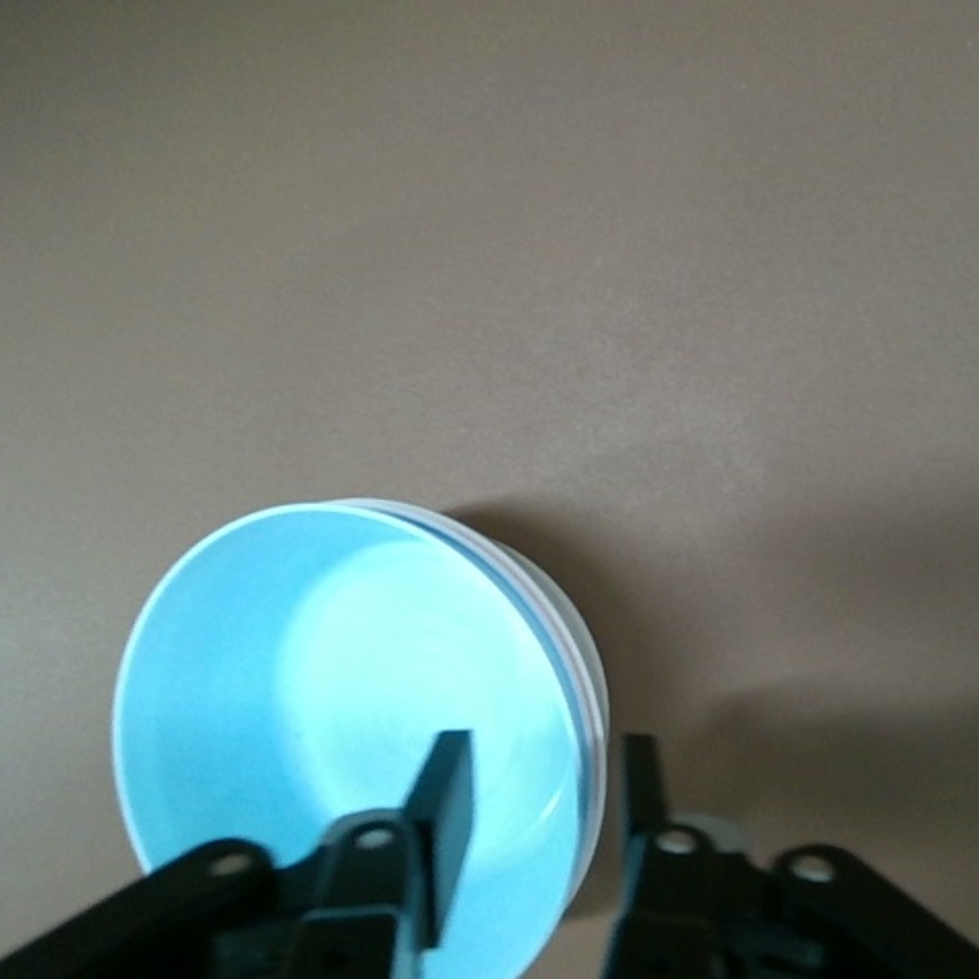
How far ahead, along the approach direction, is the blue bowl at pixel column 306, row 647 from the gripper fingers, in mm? For the fingertips to be even with the blue bowl, the arm must advance 57 mm.
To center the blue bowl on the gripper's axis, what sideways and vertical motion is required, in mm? The in-plane displacement between the gripper axis and the blue bowl amounts to 70 mm left and 10 mm up.
